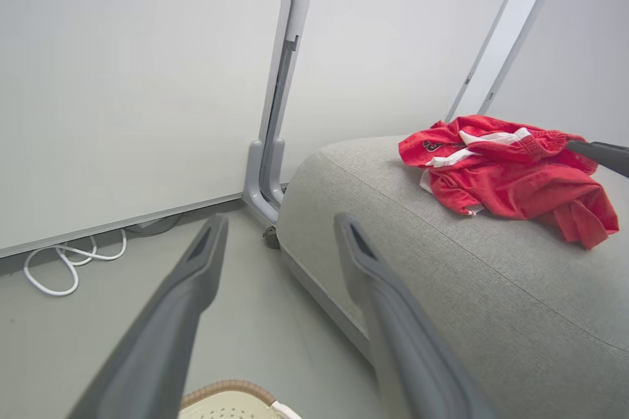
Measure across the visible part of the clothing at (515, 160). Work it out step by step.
Physical size ≈ 12.2 cm
Edge pixels: (500, 216), (525, 125)
Size in pixels = sqrt((525 - 500)^2 + (216 - 125)^2) = 94 px
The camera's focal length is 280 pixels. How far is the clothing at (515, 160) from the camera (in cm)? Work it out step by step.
Distance = focal length * physical size / size in pixels = 280 * 12.2 / 94 = 36.3 cm
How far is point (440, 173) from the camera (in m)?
0.396
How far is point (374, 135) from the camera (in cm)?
111.9
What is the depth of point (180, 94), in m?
0.572
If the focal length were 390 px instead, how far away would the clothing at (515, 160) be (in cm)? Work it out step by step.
Distance = focal length * physical size / size in pixels = 390 * 12.2 / 94 = 50.6 cm
